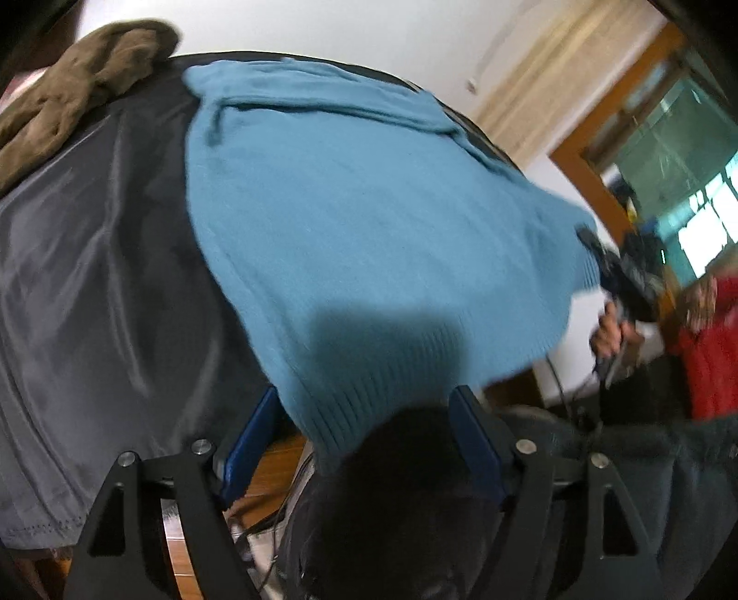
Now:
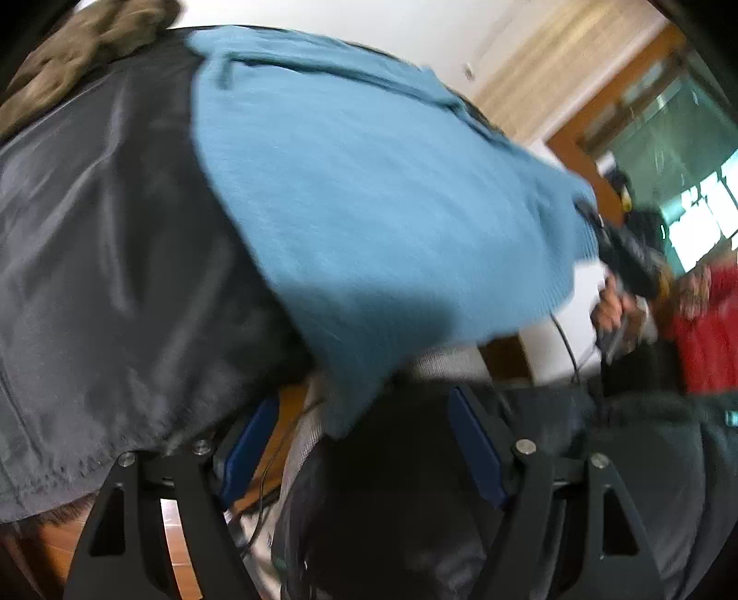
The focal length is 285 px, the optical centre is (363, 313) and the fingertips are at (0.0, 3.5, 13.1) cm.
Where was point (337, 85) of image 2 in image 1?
[330, 124]
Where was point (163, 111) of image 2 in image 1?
[158, 171]
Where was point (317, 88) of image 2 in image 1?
[309, 131]
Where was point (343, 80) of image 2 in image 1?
[336, 117]
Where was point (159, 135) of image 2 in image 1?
[156, 203]
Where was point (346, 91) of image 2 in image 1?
[339, 131]
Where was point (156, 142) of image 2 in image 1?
[153, 211]
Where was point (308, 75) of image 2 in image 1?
[300, 116]
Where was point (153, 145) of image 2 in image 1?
[151, 214]
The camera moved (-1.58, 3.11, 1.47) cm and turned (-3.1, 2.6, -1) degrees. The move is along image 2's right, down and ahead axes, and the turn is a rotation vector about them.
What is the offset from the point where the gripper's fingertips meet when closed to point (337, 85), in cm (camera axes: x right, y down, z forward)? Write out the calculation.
In image 1: (330, 124)
Lens distortion: too large to triangulate
Depth ≈ 18.4 cm
Right of the camera ≈ -2.3 cm
Down from the camera ≈ -19.5 cm
From the fingertips = (right, down, depth) - fingertips = (-2.3, -19.5, 18.4) - (0.0, 3.5, 13.1) = (-2.3, -23.0, 5.3) cm
Between the fingers? no
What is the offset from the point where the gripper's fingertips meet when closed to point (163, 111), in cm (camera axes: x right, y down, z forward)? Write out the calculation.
In image 1: (158, 171)
Lens distortion: too large to triangulate
Depth ≈ 12.9 cm
Right of the camera ≈ -14.9 cm
Down from the camera ≈ -15.0 cm
From the fingertips = (right, down, depth) - fingertips = (-14.9, -15.0, 12.9) - (0.0, 3.5, 13.1) = (-14.9, -18.5, -0.2) cm
Between the fingers? no
